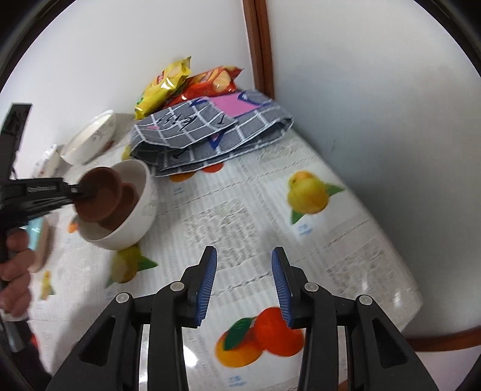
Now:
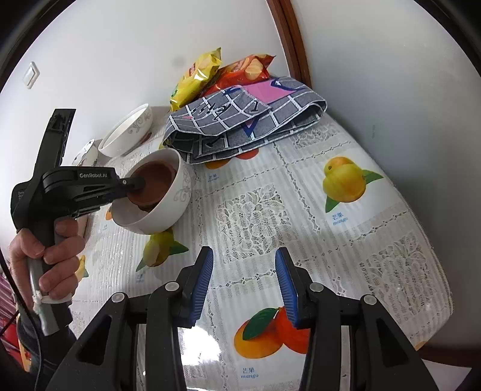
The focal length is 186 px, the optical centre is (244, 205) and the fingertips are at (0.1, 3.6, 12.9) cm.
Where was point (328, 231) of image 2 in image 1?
[295, 242]
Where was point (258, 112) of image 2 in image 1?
[225, 126]
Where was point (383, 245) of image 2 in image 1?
[348, 251]
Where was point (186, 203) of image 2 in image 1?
[153, 217]
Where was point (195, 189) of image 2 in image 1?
[160, 203]
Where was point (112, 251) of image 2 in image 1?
[78, 267]
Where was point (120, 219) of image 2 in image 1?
[86, 234]
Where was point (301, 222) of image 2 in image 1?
[268, 234]
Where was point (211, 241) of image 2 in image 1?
[180, 255]
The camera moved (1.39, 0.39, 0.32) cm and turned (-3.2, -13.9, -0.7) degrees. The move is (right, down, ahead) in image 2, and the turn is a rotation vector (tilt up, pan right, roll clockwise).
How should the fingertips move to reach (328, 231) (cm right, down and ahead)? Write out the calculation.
Match in image 1: (295, 242)
Lens distortion: too large to triangulate
Depth ~ 16.5 cm
Right of the camera ~ 8.1 cm
Down from the camera ~ 2.6 cm
Offset = (right, down, depth) - fingertips = (8.1, 2.6, 16.5) - (0.1, 3.6, 12.9) = (8.0, -1.0, 3.6) cm
Would the fingertips close on that exact spot? no
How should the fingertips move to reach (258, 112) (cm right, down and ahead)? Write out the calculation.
Match in image 1: (225, 126)
Lens distortion: too large to triangulate
Depth ~ 25.7 cm
Right of the camera ~ 2.2 cm
Down from the camera ~ -14.1 cm
Offset = (right, down, depth) - fingertips = (2.2, -14.1, 25.7) - (0.1, 3.6, 12.9) = (2.1, -17.7, 12.8) cm
Would the fingertips close on that exact spot? no
